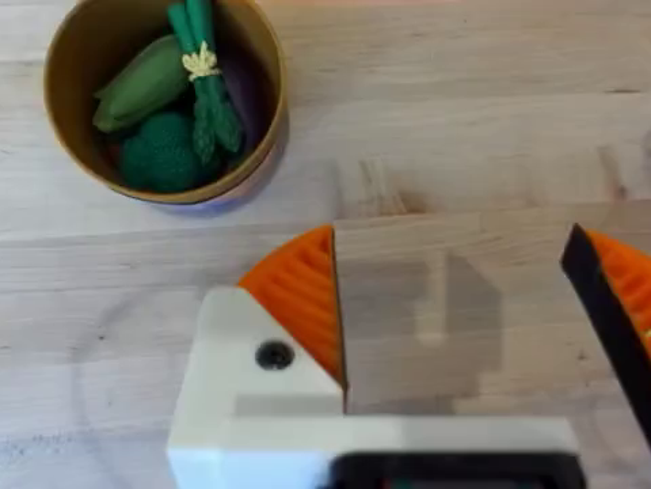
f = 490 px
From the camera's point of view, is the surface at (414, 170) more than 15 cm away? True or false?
true

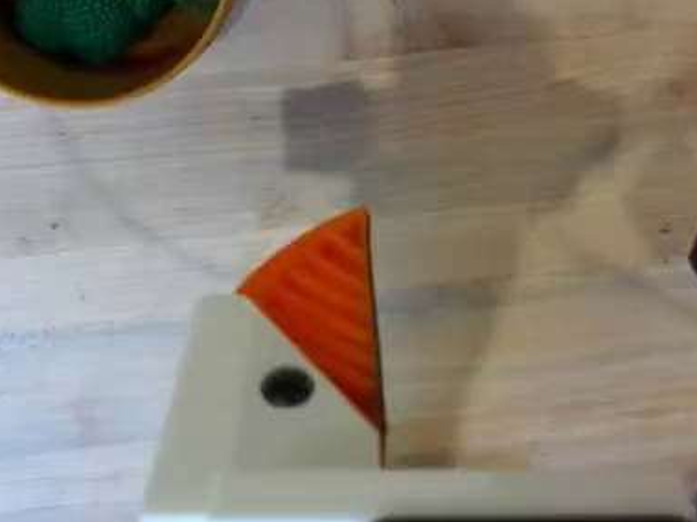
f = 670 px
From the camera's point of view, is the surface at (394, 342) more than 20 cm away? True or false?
true

